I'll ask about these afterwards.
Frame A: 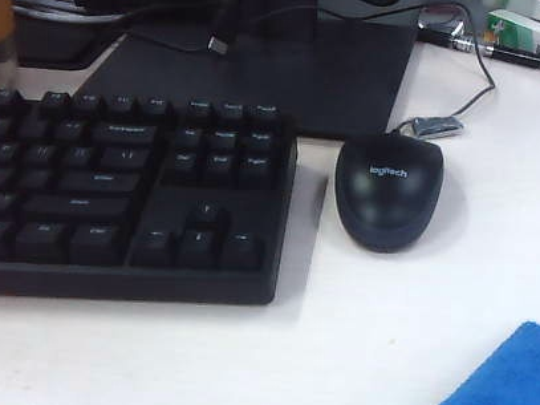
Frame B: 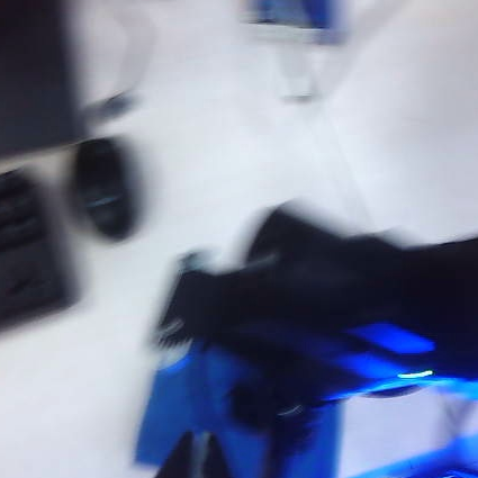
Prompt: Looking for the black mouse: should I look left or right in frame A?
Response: right

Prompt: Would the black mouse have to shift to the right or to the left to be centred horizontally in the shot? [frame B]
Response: right

